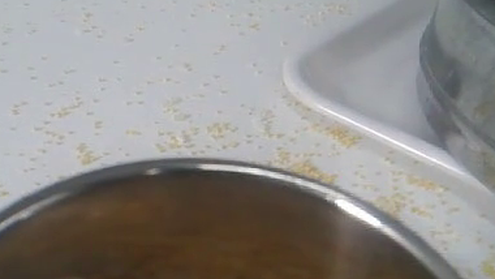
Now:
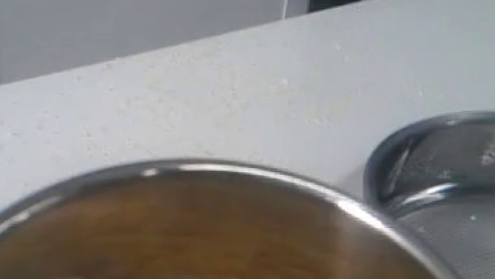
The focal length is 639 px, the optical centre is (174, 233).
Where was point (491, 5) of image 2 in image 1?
out of view
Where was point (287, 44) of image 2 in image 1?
out of view
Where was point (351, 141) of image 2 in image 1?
out of view
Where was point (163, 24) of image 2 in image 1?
out of view
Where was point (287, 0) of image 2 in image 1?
out of view
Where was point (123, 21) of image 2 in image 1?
out of view
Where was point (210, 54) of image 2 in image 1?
out of view
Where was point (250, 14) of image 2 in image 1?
out of view
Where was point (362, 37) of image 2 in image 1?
out of view
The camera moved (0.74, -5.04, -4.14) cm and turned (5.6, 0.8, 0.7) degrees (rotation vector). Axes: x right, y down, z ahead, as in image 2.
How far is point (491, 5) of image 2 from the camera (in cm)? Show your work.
Same point in image 1: out of view, so can't triangulate
Depth ≈ 61.7 cm
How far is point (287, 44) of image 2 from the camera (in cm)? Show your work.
Same point in image 1: out of view, so can't triangulate
Depth ≈ 51.9 cm
